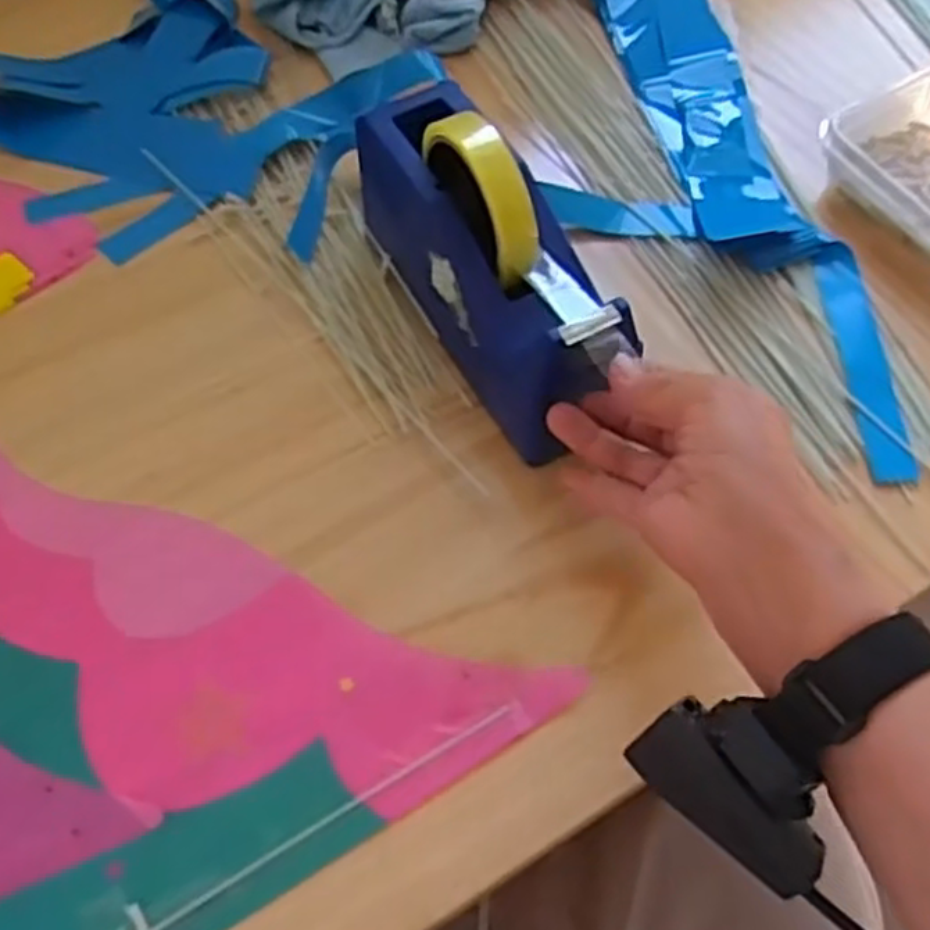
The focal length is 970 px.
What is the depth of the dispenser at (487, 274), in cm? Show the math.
Endpoints: (374, 108), (585, 395)
True span ≈ 19.0 cm
Span in the image = √((585 − 374)² + (395 − 108)²) = 356 px
Depth = focal length × true span / span in the image = 970 × 19.0 / 356 = 51.8 cm
